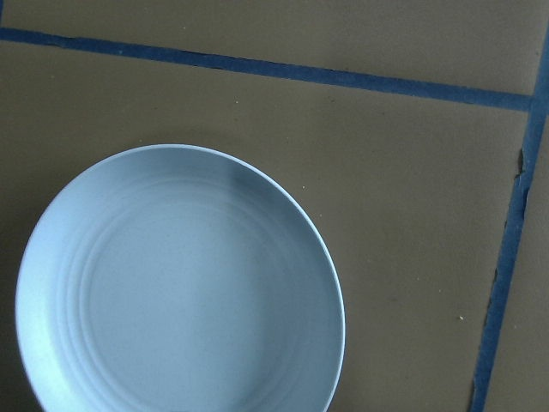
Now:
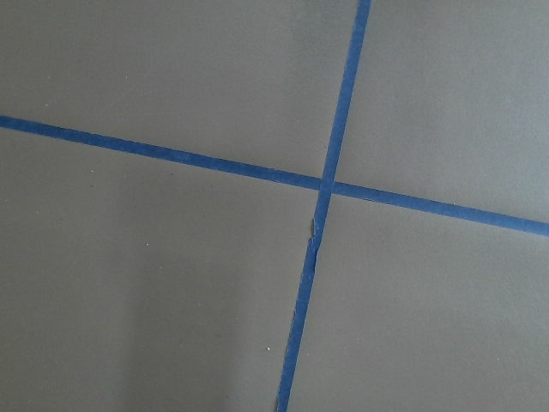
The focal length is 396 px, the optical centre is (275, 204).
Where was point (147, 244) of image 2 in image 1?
[304, 187]
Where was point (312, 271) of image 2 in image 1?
[521, 218]
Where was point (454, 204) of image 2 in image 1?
out of view
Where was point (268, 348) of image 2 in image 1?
[460, 318]
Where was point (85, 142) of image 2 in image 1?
[229, 67]
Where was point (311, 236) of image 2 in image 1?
[519, 172]
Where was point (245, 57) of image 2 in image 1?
out of view
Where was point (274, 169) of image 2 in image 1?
[466, 87]
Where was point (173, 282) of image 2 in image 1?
[337, 233]
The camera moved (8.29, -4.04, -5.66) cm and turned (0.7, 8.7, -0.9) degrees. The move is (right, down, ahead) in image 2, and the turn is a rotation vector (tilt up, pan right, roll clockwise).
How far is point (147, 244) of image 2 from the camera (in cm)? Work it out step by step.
In image 1: (304, 187)
Lens distortion: small
Corrected for the turn = (304, 187) rotated by (-0.7, -8.7, 0.9) degrees = (244, 192)
Shift in x = 244 - 147 = 97 px
Pixels from centre = 244 - 275 = -31 px
Depth = (focal length × move right - pixels from centre × move ahead) / shift = (396 × 8.29 - (-31) × (-5.66)) / 97 = (3282.84 - 175.46) / 97 = 3107.38 / 97 = 32.0 cm
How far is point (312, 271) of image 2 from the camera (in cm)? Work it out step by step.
In image 1: (521, 218)
Lens distortion: small
Corrected for the turn = (521, 218) rotated by (-0.7, -8.7, 0.9) degrees = (444, 225)
Shift in x = 444 - 312 = 132 px
Pixels from centre = 444 - 275 = 169 px
Depth = (focal length × move right - pixels from centre × move ahead) / shift = (396 × 8.29 - 169 × (-5.66)) / 132 = (3282.84 - (-956.54)) / 132 = 4239.38 / 132 = 32.1 cm
